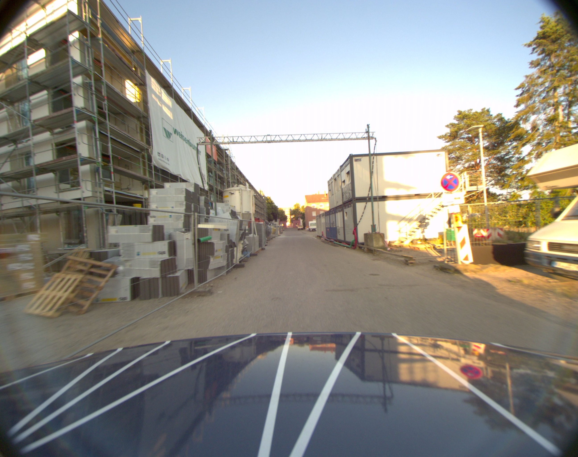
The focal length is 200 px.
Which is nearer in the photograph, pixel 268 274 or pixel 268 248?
pixel 268 274

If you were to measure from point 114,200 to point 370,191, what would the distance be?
48.8 ft

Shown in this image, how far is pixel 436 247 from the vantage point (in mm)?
10323

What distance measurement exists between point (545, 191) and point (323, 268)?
6.17 metres

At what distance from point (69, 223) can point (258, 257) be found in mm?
10187

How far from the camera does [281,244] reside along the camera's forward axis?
2023 cm

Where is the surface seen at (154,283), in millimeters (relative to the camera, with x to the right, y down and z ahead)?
(-3029, 1180, 4530)

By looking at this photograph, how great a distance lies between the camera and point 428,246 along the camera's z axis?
35.0 ft

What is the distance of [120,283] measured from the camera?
4.79 m

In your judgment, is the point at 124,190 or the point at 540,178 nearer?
the point at 540,178

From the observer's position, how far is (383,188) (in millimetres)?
12470

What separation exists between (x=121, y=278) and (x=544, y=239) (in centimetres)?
940

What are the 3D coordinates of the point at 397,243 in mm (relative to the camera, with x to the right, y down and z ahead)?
(6571, 775, 12422)

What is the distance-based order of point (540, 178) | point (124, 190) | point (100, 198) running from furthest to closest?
point (124, 190) → point (100, 198) → point (540, 178)

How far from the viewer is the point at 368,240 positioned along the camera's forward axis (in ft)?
36.7

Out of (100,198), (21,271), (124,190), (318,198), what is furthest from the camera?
(318,198)

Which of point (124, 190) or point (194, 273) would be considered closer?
point (194, 273)

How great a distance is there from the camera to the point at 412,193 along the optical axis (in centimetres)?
1250

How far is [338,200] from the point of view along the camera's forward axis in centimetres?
1594

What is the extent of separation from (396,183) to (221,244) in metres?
10.9

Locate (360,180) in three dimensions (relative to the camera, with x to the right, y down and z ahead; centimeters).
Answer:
(431, -309, 1245)

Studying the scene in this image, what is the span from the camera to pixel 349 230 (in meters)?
13.7

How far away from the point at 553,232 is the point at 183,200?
9.05m
